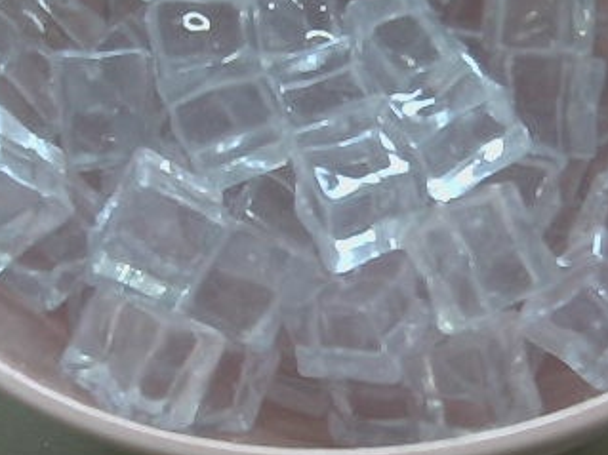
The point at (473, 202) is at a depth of 0.194m.
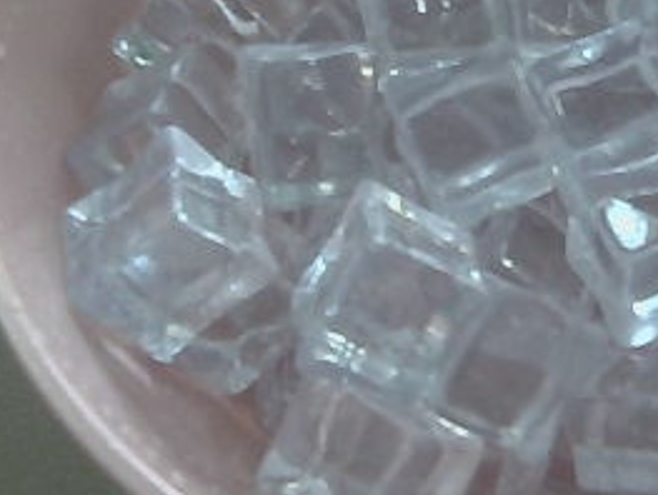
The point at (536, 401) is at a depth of 0.164m.
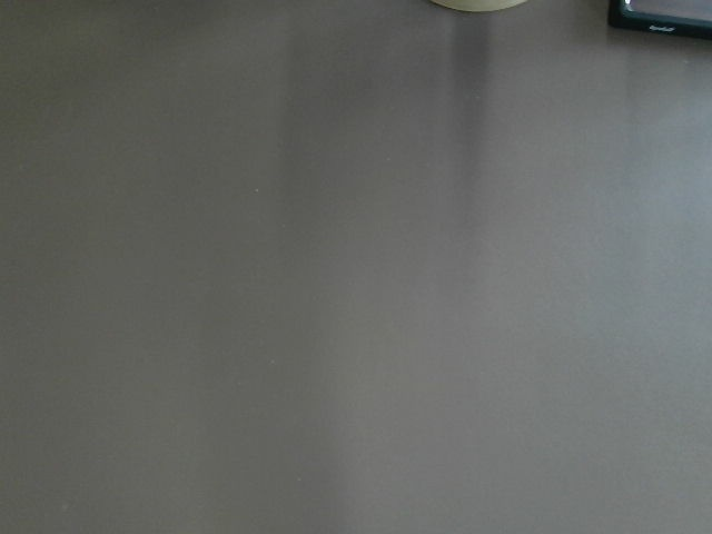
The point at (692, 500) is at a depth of 0.367m.
